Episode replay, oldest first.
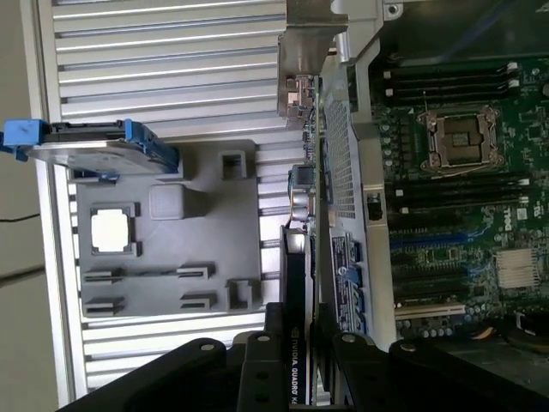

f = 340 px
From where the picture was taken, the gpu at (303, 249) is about 15.5 cm away.
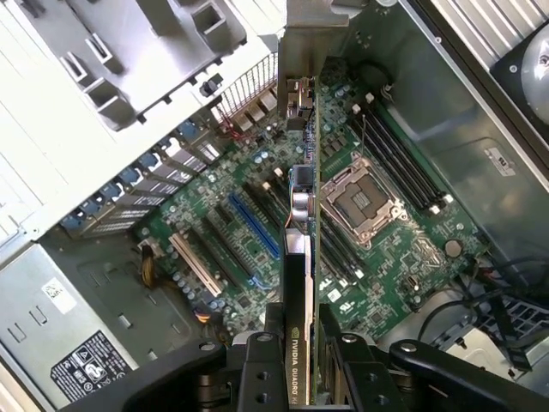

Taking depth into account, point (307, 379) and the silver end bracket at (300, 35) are 14.4 cm apart.
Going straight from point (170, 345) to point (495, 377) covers 28.1 cm.
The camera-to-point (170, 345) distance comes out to 31.1 cm.
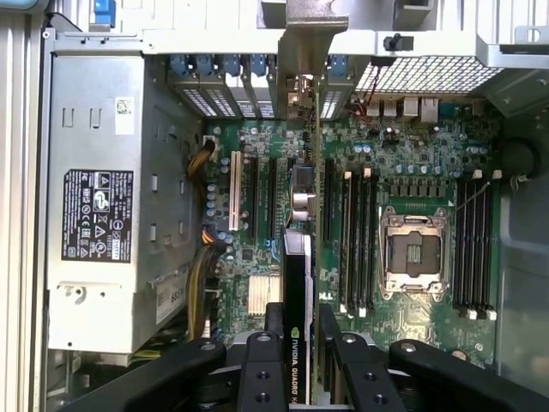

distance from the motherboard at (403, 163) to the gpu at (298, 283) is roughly 27.9 cm
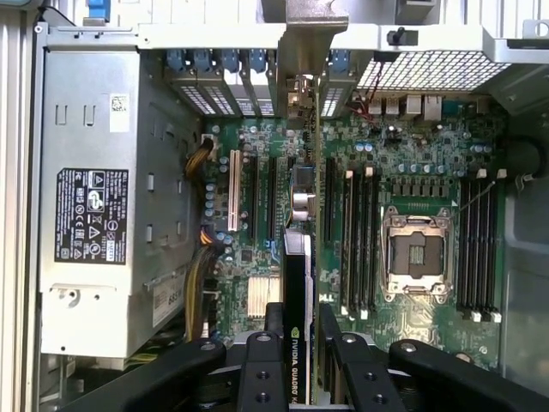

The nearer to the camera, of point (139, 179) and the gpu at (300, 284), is the gpu at (300, 284).
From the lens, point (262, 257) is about 36.9 cm away.
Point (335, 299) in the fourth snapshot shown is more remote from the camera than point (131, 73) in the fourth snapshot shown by 14.0 cm.
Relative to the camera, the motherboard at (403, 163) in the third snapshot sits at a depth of 36.7 cm.
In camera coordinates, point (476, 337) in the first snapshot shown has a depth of 36.9 cm.
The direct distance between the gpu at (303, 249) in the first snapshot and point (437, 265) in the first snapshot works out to 30.7 cm.
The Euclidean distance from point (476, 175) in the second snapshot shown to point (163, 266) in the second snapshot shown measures 35.1 cm.
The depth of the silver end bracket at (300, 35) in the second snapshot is 12.9 cm.
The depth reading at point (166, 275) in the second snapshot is 39.0 cm.
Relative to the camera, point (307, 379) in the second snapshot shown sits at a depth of 15.1 cm.
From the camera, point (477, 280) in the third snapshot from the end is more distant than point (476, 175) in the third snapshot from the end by 7.3 cm.
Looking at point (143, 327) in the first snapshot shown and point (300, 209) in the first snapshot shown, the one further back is point (143, 327) in the first snapshot shown.
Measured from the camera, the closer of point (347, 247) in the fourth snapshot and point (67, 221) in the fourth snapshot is point (67, 221) in the fourth snapshot.
